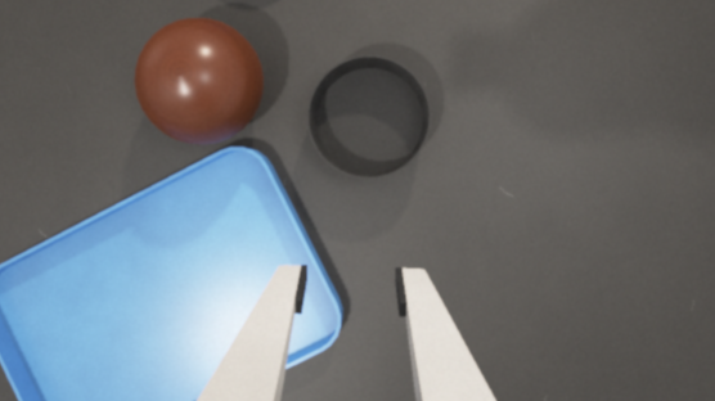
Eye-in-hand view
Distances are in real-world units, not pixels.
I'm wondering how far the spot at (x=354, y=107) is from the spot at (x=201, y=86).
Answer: roughly 9 cm
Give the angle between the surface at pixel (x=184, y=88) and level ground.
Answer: roughly 12 deg
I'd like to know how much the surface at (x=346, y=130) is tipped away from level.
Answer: roughly 0 deg
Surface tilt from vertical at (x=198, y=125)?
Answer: roughly 40 deg
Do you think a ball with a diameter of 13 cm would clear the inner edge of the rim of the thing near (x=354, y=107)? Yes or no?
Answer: no
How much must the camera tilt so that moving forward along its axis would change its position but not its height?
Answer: roughly 86 deg
